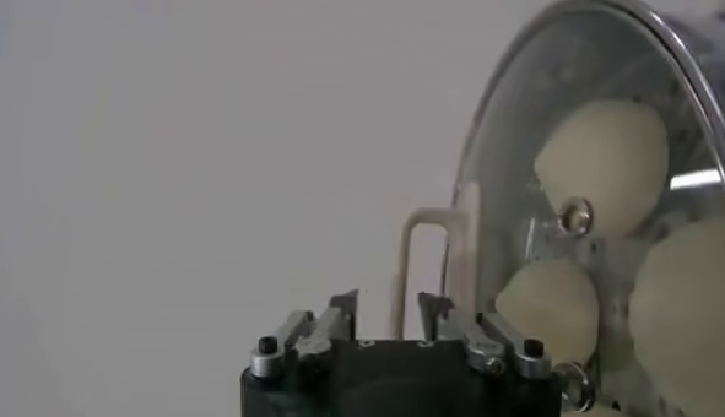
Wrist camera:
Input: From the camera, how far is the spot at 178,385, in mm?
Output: Approx. 501 mm.
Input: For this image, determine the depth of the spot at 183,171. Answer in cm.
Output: Approx. 54.5 cm.
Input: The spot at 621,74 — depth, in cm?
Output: Approx. 24.6 cm.
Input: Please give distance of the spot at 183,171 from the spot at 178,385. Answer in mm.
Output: Approx. 274 mm.
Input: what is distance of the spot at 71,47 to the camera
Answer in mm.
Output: Approx. 550 mm.
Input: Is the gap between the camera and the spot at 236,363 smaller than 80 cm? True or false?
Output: True.
